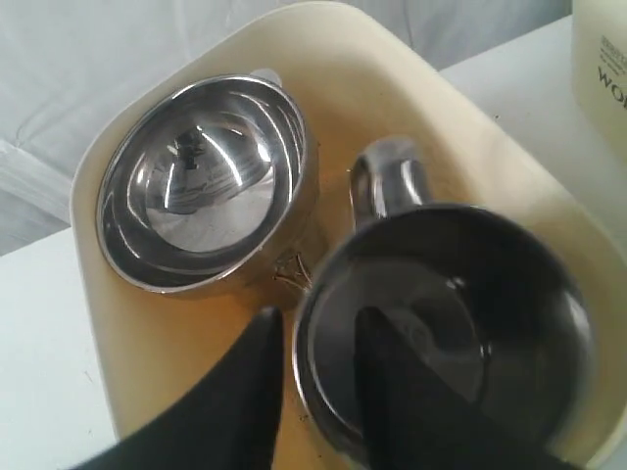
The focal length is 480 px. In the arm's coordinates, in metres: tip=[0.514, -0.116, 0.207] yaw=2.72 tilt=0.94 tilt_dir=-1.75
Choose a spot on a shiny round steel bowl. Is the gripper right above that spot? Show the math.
Shiny round steel bowl: pixel (197, 187)
Where the gripper would land: (419, 436)
Error right in the picture ~ -0.089 m
Error up in the picture ~ 0.110 m
Picture right, in the arm's axes = (cos(yaw), sin(yaw)) = (cos(2.72), sin(2.72)) = (-0.912, 0.409)
Picture up, in the arm's axes = (-sin(yaw), cos(yaw)) = (-0.409, -0.912)
Move = error right * picture right + error up * picture up = -0.089 * (-0.912, 0.409) + 0.110 * (-0.409, -0.912) = (0.036, -0.137) m
Goal = tip + move = (0.514, -0.116) + (0.036, -0.137) = (0.550, -0.253) m
Distance to move = sqrt(0.036**2 + (-0.137)**2) = 0.142 m
Lined up (within 0.02 m)? 0.142 >= 0.02, so no
